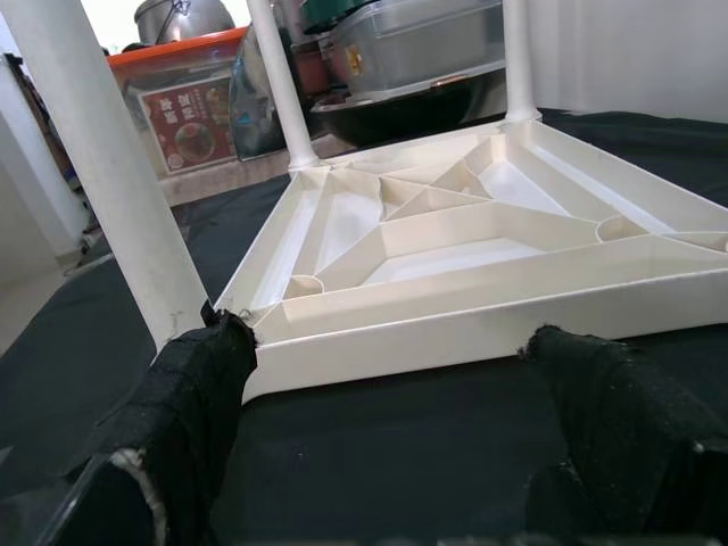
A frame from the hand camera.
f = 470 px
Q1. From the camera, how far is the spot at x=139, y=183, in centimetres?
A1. Roughly 19.3 cm.

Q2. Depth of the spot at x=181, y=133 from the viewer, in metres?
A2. 1.037 m from the camera.

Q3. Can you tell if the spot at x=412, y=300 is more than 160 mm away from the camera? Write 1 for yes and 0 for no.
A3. 1

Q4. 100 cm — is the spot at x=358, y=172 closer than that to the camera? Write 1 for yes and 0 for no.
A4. 1

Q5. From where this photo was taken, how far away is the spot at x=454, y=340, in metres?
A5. 0.204 m from the camera.

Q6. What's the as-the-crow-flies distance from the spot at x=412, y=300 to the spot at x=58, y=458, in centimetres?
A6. Around 20.9 cm.

